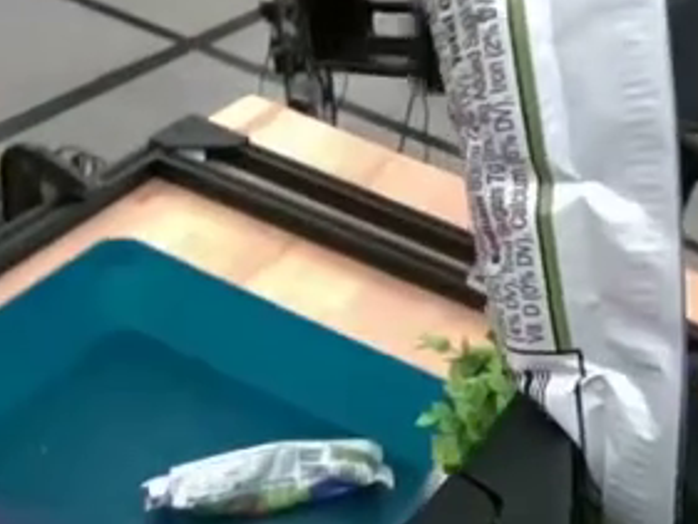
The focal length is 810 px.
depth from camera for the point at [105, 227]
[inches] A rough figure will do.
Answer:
26
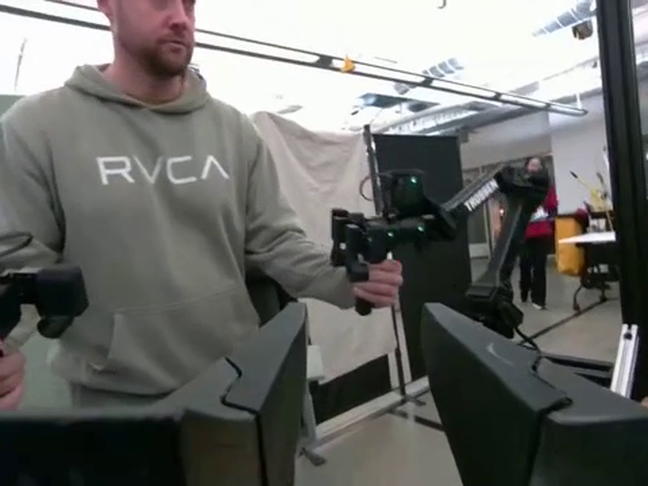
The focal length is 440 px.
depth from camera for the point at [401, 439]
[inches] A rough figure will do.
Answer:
90
